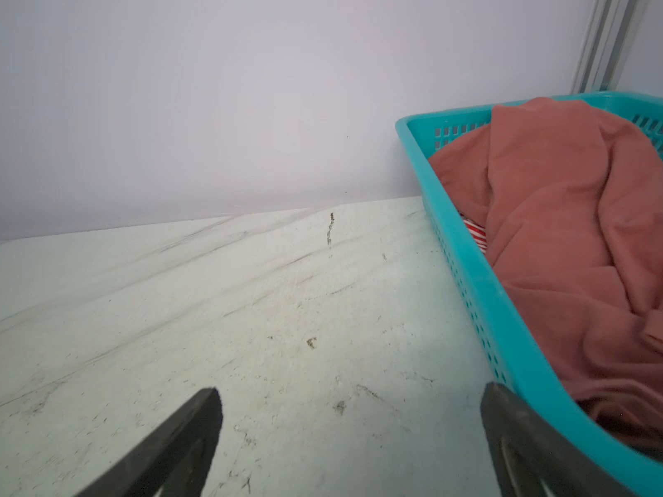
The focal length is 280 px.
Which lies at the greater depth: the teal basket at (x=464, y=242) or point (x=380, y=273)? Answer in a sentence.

In this photo, of the teal basket at (x=464, y=242) and point (x=380, y=273), the more distant one is point (x=380, y=273).

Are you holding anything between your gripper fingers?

No, nothing is held.

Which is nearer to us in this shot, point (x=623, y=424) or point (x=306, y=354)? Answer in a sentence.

Out of point (x=623, y=424) and point (x=306, y=354), closest to the camera is point (x=623, y=424).

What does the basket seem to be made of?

It seems to be made of plastic.

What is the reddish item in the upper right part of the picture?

It is a crumpled piece of cloth.

